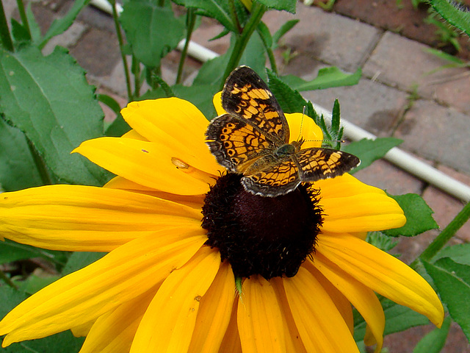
Query: Could you check if the green leaf located at 324,79 is closer to the camera than 5 inches?
Result: no
Query: Kindly provide the distance between the flower disc florets located at 261,227 and the flower petal located at 147,164. Answer in inches.
Result: 1.0
Query: Which object, the spot at 152,263 or the pearl crescent butterfly located at 266,141, has more distance to the camera?
Result: pearl crescent butterfly located at 266,141
Query: Please compute the straight-line distance between the pearl crescent butterfly located at 266,141 and the spot at 244,166. Answer in inches.
Result: 0.4
Query: Tell me how far into the scene the spot at 244,166 sits, measured from the camera. Answer in inches.
Result: 5.9
Query: Is it more than 4.1 inches from the camera to the spot at 395,214?
Result: yes
Query: How far is the spot at 152,263 located from the green leaf located at 324,79, in inches?
Result: 3.3
Query: Range to the flower petal located at 147,164, in inches?
Result: 5.7
